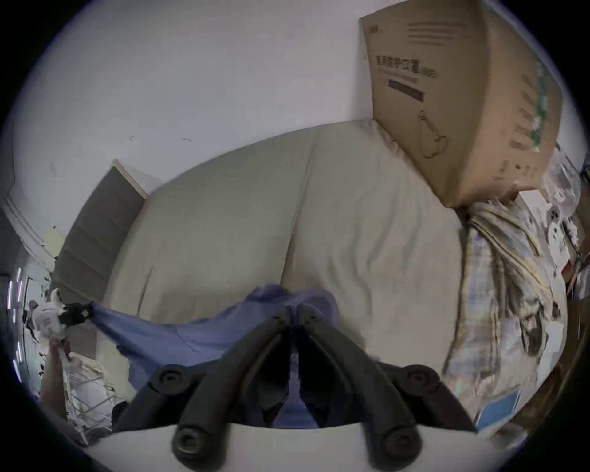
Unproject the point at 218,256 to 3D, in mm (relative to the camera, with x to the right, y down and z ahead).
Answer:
(-193, 50, 412)

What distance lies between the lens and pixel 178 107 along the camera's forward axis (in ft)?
1.82

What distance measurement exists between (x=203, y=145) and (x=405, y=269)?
98.8 centimetres

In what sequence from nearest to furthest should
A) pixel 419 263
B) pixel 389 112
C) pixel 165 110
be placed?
1. pixel 419 263
2. pixel 389 112
3. pixel 165 110

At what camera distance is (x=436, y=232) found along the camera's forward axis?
0.985 ft

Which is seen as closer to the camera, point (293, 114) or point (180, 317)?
point (180, 317)

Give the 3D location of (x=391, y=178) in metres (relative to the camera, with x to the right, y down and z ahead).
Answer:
(0.264, -0.158, 0.414)

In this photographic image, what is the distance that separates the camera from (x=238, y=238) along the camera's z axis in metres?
0.43

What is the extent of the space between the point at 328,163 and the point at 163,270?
2.029ft

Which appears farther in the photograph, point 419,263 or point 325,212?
point 325,212

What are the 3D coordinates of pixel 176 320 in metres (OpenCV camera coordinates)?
(-0.296, 0.211, 0.338)

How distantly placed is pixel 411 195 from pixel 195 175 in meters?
0.90

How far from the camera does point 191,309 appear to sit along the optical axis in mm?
346

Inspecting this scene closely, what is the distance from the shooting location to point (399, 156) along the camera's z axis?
459 mm

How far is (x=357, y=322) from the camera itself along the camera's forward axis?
26.0cm

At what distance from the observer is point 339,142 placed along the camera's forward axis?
571 mm

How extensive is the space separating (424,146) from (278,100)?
0.61 meters

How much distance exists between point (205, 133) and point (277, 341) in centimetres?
94.7

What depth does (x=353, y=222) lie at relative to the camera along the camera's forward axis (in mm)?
368

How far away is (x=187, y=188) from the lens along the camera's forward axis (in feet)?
2.26

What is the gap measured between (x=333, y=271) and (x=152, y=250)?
64.9 cm

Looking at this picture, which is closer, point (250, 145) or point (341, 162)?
point (341, 162)

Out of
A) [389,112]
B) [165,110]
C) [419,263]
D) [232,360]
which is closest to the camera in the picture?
[232,360]
